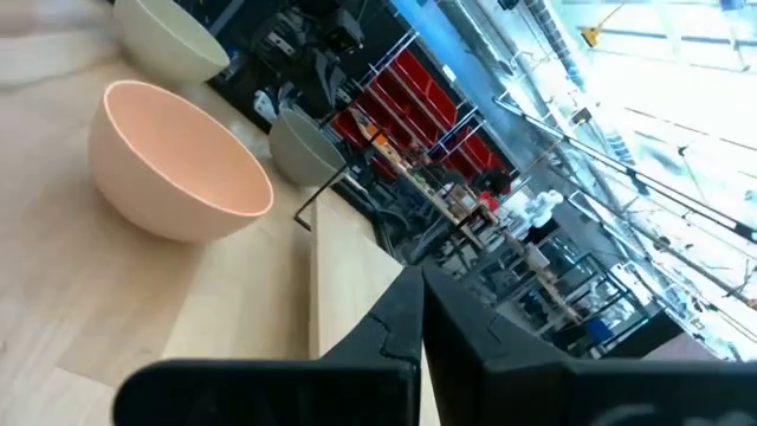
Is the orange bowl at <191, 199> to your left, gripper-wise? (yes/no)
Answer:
Yes
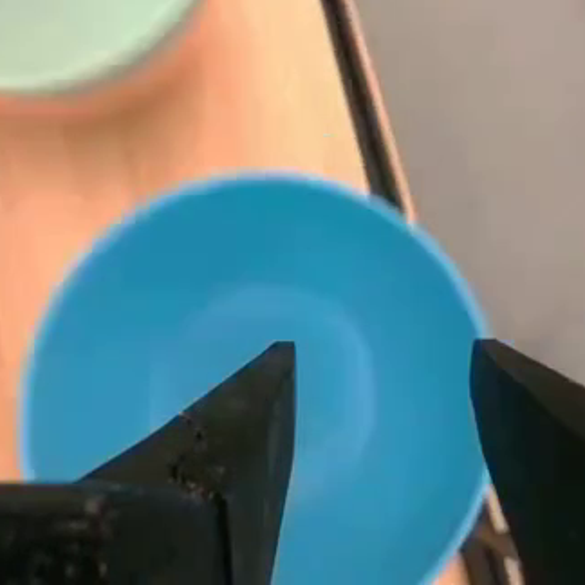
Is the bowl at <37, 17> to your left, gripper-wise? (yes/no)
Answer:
Yes
